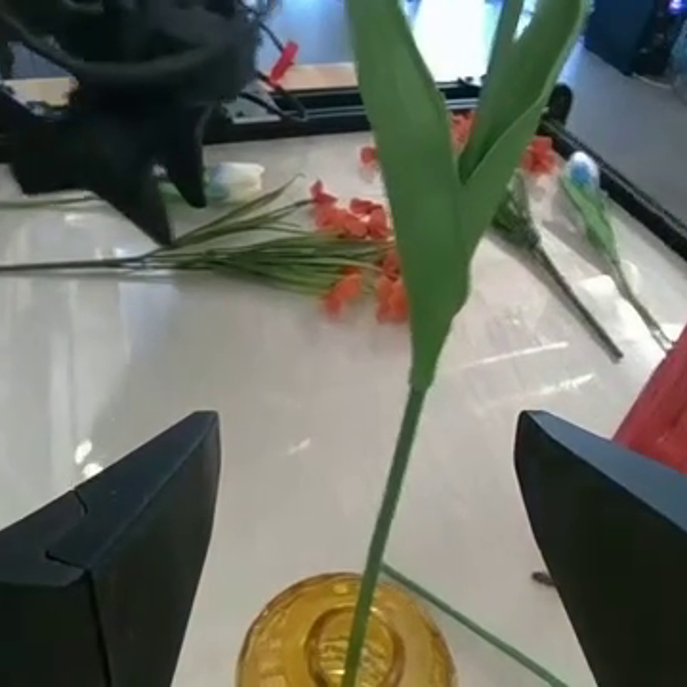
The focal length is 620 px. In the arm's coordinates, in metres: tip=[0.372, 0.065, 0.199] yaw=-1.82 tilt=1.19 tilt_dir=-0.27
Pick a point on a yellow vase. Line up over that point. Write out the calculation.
Yellow vase: at (292, 657)
Where the gripper would land: (343, 671)
Gap right in the image ≈ -0.014 m
Gap up in the image ≈ 0.008 m
Image right, in the arm's axes = (cos(yaw), sin(yaw)) = (cos(-1.82), sin(-1.82)) = (-0.247, -0.969)
Image up, in the arm's axes = (-sin(yaw), cos(yaw)) = (0.969, -0.247)
Move = gap right * image right + gap up * image up = -0.014 * (-0.247, -0.969) + 0.008 * (0.969, -0.247) = (0.011, 0.012) m
Target = tip + move = (0.372, 0.065) + (0.011, 0.012) = (0.383, 0.077) m
Length of the move = sqrt(0.011^2 + 0.012^2) = 0.016 m
Already lined up (within 0.02 m)? 0.016 < 0.02, so yes
